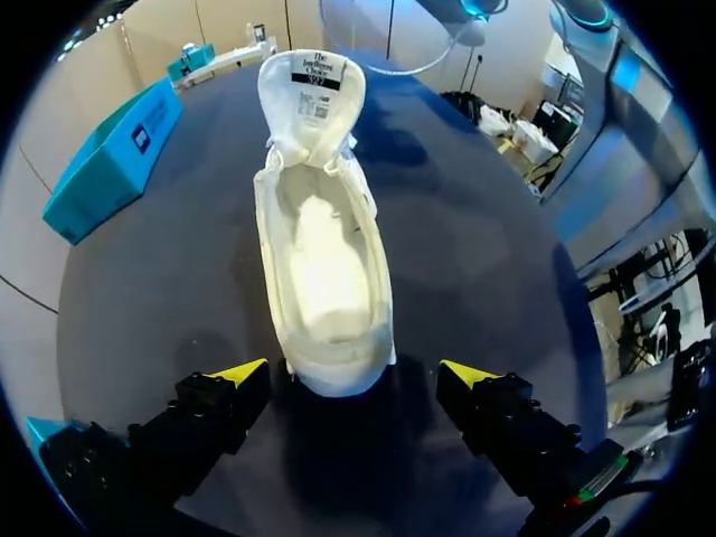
If you measured from the camera, would the spot at (484,153) or the spot at (208,235) be closer? Answer: the spot at (208,235)
If you measured from the camera, would the spot at (200,391) or the spot at (527,323) be closer? Answer: the spot at (200,391)
If you measured from the camera, would the spot at (396,444) or the spot at (452,231) be closer? Answer: the spot at (396,444)
Depth to the spot at (416,430), please. Answer in centimeters. Answer: 17.1cm
Measure the spot at (527,323) to the spot at (200,391), straight line. Answer in centimeters. Answer: 28.5cm
What is the distance between the spot at (208,235) and the spot at (452,231), measured point to point? Answer in centimeters. Answer: 28.6cm
